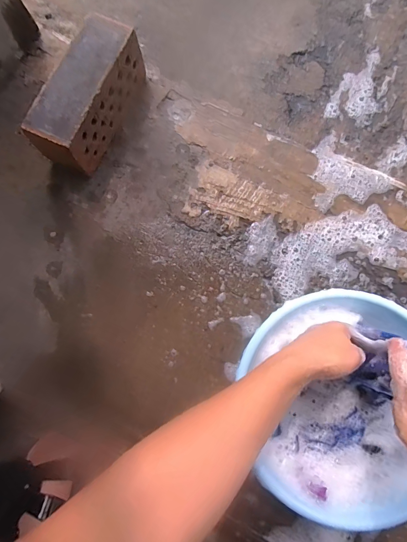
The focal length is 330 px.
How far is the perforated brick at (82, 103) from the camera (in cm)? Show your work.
Opposite edges: (128, 26), (51, 161)
Physical span ≈ 26.1 cm
Span in the image = √((128 − 51)² + (161 − 26)²) = 155 px
Depth = focal length × physical span / span in the image = 330 × 26.1 / 155 = 55.6 cm
